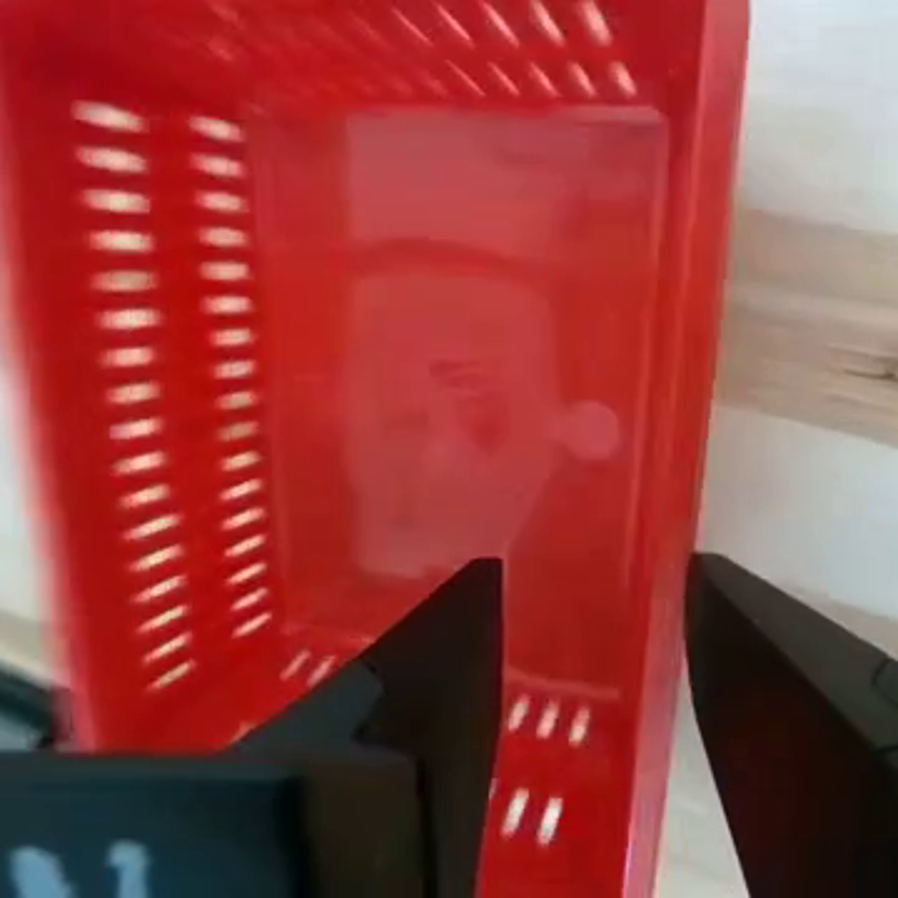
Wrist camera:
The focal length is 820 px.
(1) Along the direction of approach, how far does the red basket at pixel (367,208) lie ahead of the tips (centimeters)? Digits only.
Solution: 9.0
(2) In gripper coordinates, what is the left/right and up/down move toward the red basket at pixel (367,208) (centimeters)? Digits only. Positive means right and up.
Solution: -4.2, 4.3
